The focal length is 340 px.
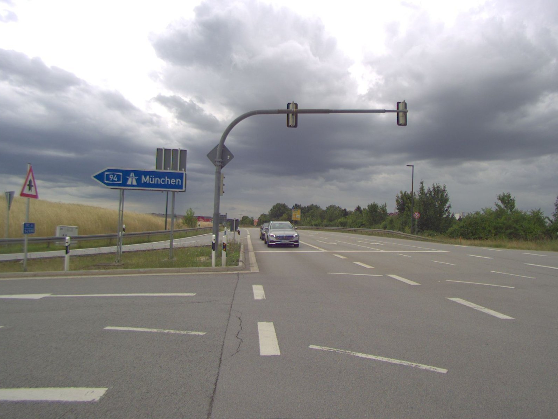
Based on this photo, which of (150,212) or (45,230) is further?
(150,212)

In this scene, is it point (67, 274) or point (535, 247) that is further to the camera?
point (535, 247)

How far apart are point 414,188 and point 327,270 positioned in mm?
34986

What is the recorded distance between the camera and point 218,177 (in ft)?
46.3

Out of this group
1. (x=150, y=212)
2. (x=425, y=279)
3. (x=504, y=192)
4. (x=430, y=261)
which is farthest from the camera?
(x=150, y=212)

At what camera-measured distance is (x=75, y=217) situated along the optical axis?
28150mm

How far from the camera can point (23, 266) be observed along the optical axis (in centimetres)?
1178

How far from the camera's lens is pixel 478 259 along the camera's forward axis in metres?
12.8

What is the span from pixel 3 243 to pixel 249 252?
553 inches

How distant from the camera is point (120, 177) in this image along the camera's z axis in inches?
523

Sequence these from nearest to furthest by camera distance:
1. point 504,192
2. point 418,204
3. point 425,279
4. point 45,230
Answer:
point 425,279, point 45,230, point 504,192, point 418,204

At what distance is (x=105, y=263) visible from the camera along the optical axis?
36.5 ft

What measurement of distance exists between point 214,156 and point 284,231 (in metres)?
7.19

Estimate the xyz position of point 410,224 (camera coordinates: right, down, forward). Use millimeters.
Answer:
(15924, 1749, 41355)

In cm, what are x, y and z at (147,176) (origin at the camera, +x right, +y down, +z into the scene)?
(-510, -124, 1341)

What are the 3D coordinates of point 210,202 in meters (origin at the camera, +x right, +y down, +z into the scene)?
(-2.73, -0.27, 13.70)

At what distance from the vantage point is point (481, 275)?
9208mm

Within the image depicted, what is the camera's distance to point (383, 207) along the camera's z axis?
5570 centimetres

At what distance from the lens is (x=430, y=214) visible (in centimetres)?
3797

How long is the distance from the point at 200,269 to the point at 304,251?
20.6ft

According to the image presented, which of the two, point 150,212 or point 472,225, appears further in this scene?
point 150,212

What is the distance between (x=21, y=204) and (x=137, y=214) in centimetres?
1039

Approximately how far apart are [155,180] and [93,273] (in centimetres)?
484
